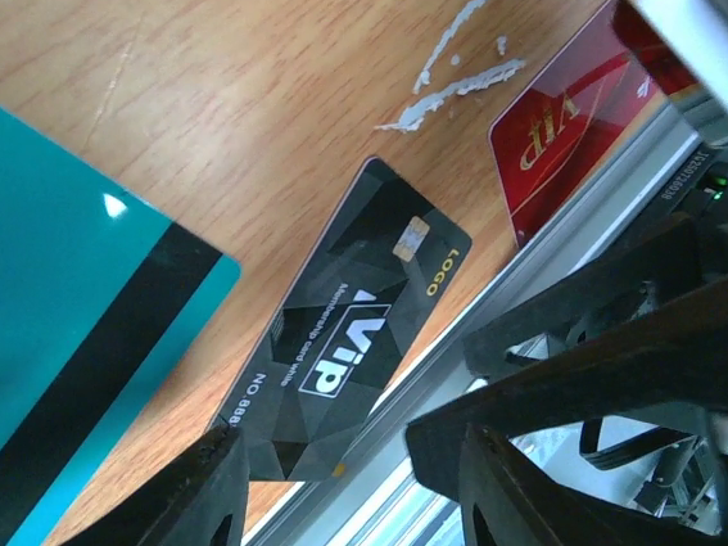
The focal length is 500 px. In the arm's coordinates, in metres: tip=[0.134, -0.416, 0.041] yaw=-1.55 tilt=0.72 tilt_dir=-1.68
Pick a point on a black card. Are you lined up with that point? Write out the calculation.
Black card: pixel (387, 256)
Going straight down, the gripper lands at: (265, 368)
Gap right in the image ~ 0.036 m
Gap up in the image ~ 0.017 m
Image right, in the arm's axes = (cos(yaw), sin(yaw)) = (cos(-1.55), sin(-1.55)) = (0.021, -1.000)
Image up, in the arm's axes = (-sin(yaw), cos(yaw)) = (1.000, 0.021)
Move = gap right * image right + gap up * image up = 0.036 * (0.021, -1.000) + 0.017 * (1.000, 0.021) = (0.018, -0.036) m
New position = tip + move = (0.134, -0.416) + (0.018, -0.036) = (0.152, -0.452) m
Length of the move = sqrt(0.018**2 + (-0.036)**2) = 0.040 m
Lined up (within 0.02 m)? 0.040 >= 0.02, so no
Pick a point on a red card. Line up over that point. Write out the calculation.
Red card: pixel (569, 117)
Going straight down, the gripper lands at: (265, 368)
Gap right in the image ~ 0.111 m
Gap up in the image ~ 0.041 m
Image right, in the arm's axes = (cos(yaw), sin(yaw)) = (cos(-1.55), sin(-1.55)) = (0.021, -1.000)
Image up, in the arm's axes = (-sin(yaw), cos(yaw)) = (1.000, 0.021)
Move = gap right * image right + gap up * image up = 0.111 * (0.021, -1.000) + 0.041 * (1.000, 0.021) = (0.043, -0.110) m
New position = tip + move = (0.134, -0.416) + (0.043, -0.110) = (0.177, -0.526) m
Length of the move = sqrt(0.043**2 + (-0.110)**2) = 0.118 m
Already lined up (within 0.02 m)? 0.118 >= 0.02, so no
